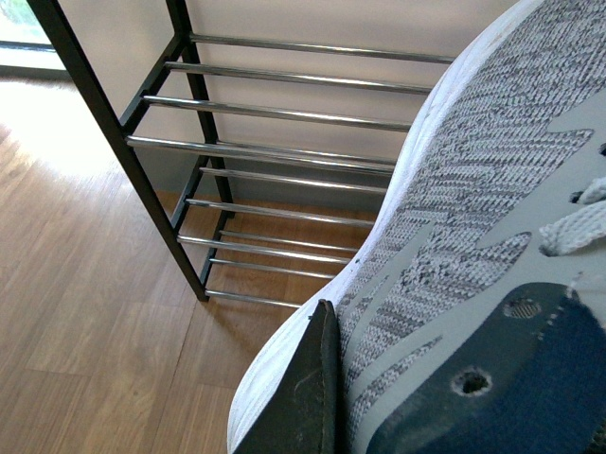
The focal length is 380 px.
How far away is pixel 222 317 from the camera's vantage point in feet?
2.304

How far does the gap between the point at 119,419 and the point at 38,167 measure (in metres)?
0.660

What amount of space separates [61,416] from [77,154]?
2.050ft

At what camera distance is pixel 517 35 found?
119 mm

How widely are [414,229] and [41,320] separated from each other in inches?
31.61

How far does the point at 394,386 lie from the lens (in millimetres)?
67

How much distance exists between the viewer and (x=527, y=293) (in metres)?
0.064

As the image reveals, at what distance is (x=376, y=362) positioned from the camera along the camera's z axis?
0.072m

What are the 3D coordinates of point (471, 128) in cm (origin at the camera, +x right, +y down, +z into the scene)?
(4.9, -3.0, 10.8)

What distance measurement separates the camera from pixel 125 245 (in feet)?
2.562

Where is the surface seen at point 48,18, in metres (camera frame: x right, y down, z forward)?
(-0.193, -0.162, 0.285)

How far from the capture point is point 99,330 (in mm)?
681

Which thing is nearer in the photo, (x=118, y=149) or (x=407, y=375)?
(x=407, y=375)

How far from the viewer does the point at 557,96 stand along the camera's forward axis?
92mm

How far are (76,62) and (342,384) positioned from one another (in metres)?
0.352

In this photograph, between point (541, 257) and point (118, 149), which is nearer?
point (541, 257)

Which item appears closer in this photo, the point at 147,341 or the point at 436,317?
the point at 436,317

